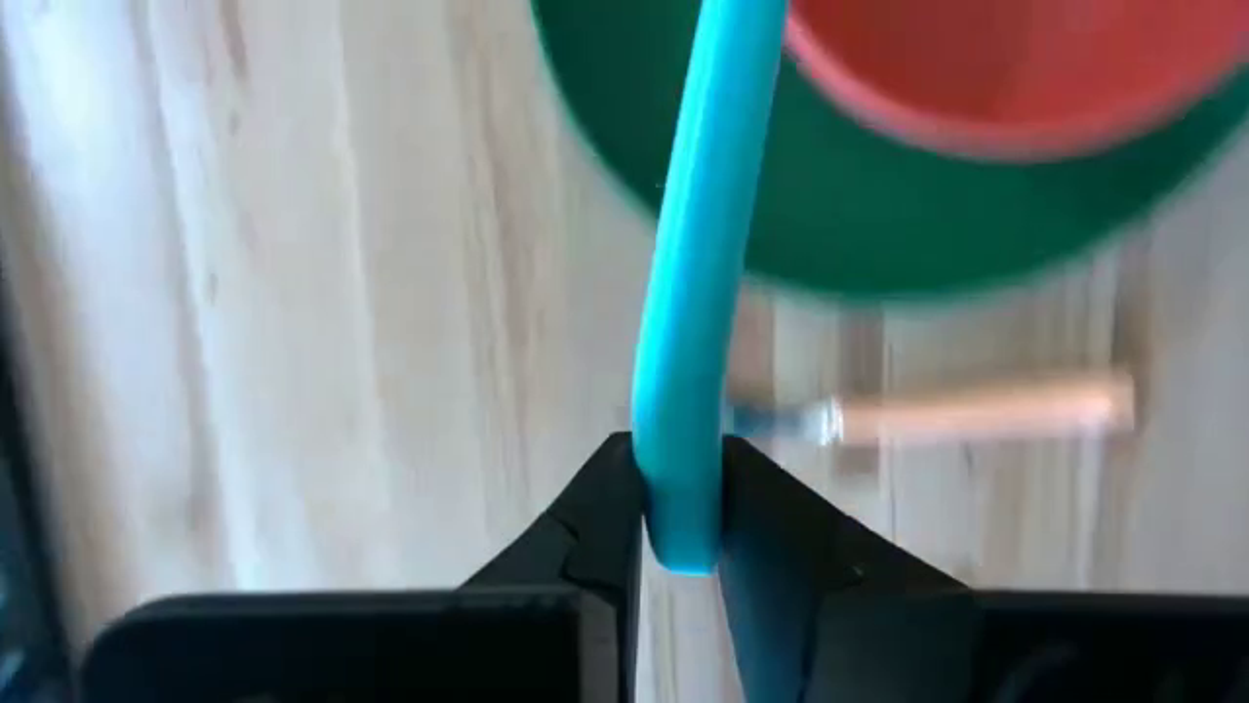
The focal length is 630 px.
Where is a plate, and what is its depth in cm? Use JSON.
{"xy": [859, 225], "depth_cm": 23.9}
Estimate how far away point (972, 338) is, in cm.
25.2
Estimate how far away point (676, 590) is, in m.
0.28
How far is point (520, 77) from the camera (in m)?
0.25
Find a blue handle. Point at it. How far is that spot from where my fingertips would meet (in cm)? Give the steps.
Where the fingertips would meet: pixel (687, 467), depth ~ 11.0 cm
Blue handle: pixel (693, 293), depth ~ 8.1 cm
Forward = object depth - fingertip depth = 8.1 - 11.0 = -2.9 cm
Right of the fingertips ~ -0.2 cm
Down from the fingertips ~ -2.7 cm
Straight-line distance = sqrt(forward**2 + right**2 + down**2) = sqrt((-2.9)**2 + (-0.2)**2 + (-2.7)**2) = 4.0 cm
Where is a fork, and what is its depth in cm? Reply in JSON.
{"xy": [957, 413], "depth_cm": 25.6}
